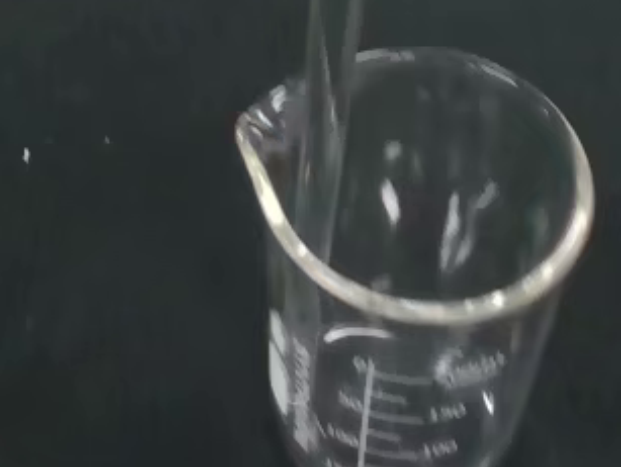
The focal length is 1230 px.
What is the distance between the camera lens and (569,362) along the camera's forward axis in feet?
1.086

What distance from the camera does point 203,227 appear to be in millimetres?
354

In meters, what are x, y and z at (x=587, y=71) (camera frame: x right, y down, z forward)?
(0.089, -0.052, 0.391)

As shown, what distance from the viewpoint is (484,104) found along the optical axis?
0.265 meters

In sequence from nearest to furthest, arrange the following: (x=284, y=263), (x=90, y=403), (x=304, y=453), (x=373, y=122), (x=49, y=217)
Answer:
(x=284, y=263)
(x=373, y=122)
(x=304, y=453)
(x=90, y=403)
(x=49, y=217)

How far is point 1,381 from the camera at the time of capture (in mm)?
325

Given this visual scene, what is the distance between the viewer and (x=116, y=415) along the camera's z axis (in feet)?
1.050

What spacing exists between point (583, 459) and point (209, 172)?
0.133 meters

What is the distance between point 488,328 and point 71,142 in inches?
7.01

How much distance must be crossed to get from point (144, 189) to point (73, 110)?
0.039 m

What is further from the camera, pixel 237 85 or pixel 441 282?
pixel 237 85

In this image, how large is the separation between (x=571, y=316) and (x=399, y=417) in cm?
9.3

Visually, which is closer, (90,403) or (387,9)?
(90,403)

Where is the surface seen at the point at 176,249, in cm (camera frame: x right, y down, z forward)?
(-3.8, 0.5, 35.0)

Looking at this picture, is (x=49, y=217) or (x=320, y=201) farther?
(x=49, y=217)

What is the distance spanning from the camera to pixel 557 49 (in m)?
0.397

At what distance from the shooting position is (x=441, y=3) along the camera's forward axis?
1.341ft

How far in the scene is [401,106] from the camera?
27.1 cm

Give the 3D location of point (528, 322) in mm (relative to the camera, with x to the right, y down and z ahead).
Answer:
(43, 17, 244)

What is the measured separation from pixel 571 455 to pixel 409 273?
0.062 m

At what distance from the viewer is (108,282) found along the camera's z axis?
1.126 ft

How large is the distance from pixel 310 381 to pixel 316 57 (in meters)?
0.150

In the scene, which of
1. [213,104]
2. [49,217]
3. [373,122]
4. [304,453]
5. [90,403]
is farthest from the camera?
[213,104]
